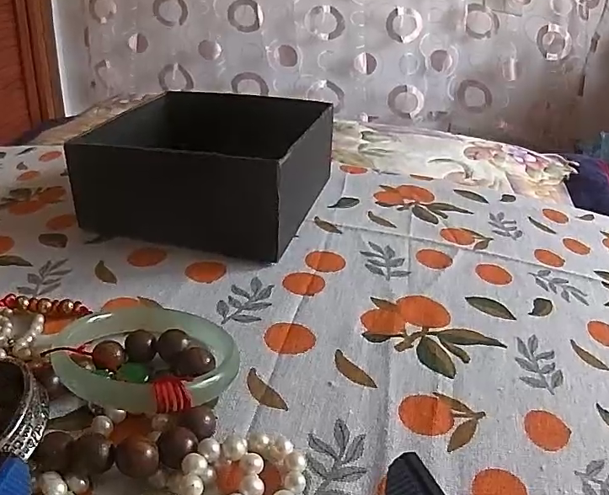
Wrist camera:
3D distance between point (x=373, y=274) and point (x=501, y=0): 201.1 cm.
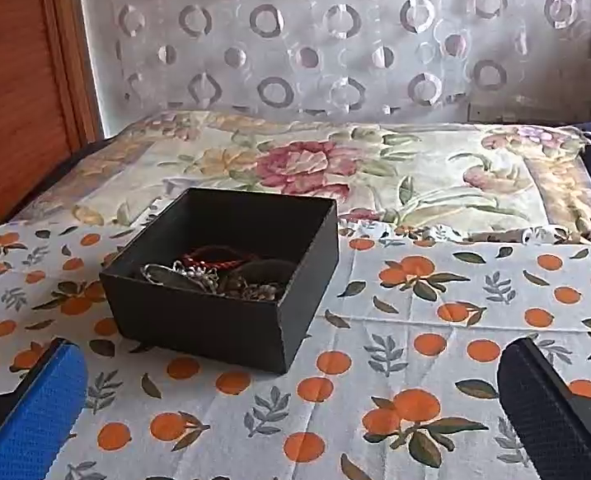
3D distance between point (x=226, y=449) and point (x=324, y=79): 205.1 cm.
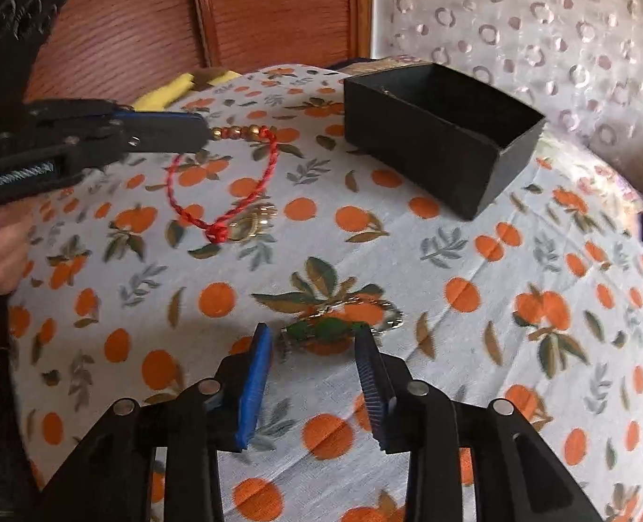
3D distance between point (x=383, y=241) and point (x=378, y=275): 2.4 cm.
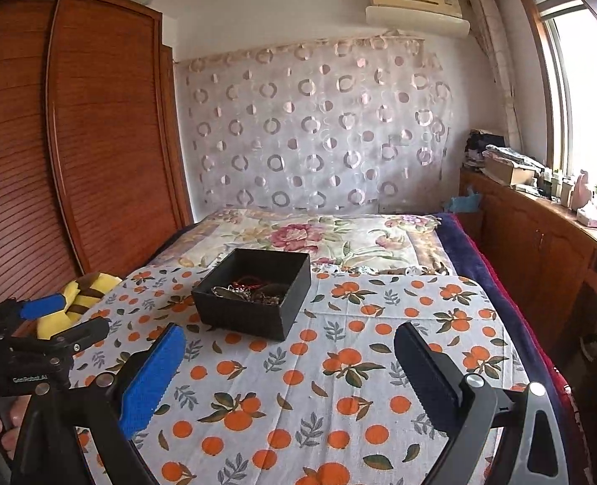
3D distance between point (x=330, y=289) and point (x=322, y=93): 193.5 cm.
